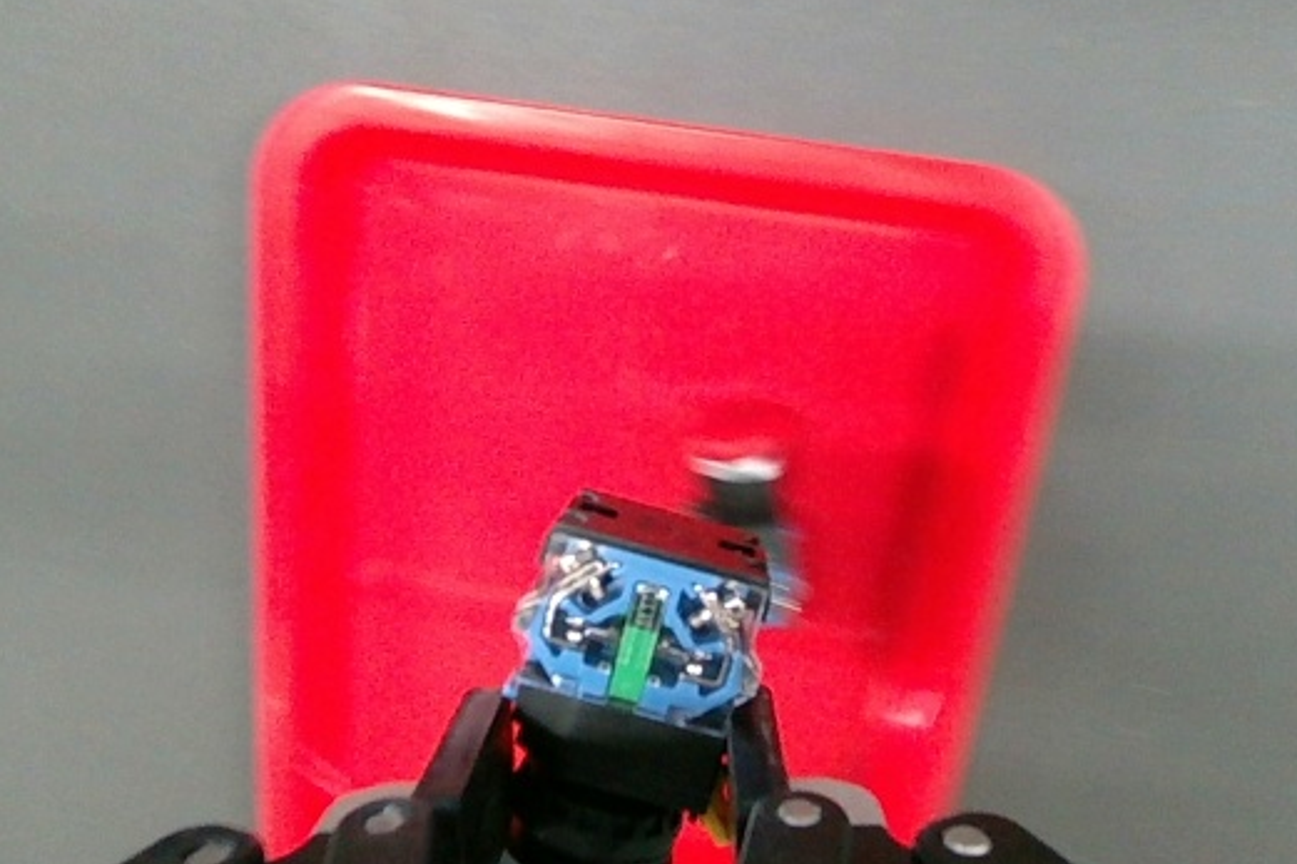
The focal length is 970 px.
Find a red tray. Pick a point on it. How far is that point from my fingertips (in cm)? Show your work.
Where the fingertips would meet: at (619, 783), depth ≈ 16.4 cm
Red tray: at (514, 297), depth ≈ 34.1 cm
Ahead = object depth − fingertip depth = 34.1 − 16.4 = 17.7 cm
Right of the fingertips ≈ -4.8 cm
Down from the fingertips ≈ -10.5 cm
Straight-line distance = √(ahead² + right² + down²) = √(17.7² + (-4.8)² + (-10.5)²) = 21.1 cm
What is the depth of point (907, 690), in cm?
37.3
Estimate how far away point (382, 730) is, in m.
0.397
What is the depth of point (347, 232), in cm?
33.1
